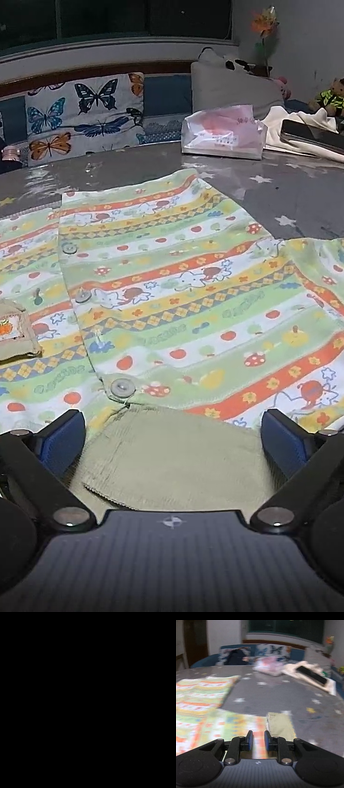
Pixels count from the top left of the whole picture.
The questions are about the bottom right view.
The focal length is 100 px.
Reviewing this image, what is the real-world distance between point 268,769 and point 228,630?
87.82 inches

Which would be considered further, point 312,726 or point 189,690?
point 189,690

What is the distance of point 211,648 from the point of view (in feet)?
5.680

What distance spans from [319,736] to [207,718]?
0.807 feet

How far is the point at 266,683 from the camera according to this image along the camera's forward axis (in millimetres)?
334

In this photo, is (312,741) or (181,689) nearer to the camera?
(312,741)

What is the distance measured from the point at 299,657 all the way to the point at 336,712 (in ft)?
5.482

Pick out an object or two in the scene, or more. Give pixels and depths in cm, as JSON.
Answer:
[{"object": "green cuff", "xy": [279, 726], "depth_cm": 16.0}]

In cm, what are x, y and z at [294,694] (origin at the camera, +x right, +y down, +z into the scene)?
(10.9, -3.0, 28.8)

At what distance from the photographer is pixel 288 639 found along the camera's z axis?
1.881 meters

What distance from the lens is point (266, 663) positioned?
1.301ft

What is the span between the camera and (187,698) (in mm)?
259

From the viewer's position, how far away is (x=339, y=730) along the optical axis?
177 millimetres

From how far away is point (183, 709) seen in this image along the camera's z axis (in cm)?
21.8

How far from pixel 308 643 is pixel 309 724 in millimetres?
2548

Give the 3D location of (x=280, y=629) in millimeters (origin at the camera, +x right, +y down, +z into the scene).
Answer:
(526, -1948, 1890)

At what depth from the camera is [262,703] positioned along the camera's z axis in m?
0.246

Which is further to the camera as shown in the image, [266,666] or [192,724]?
[266,666]
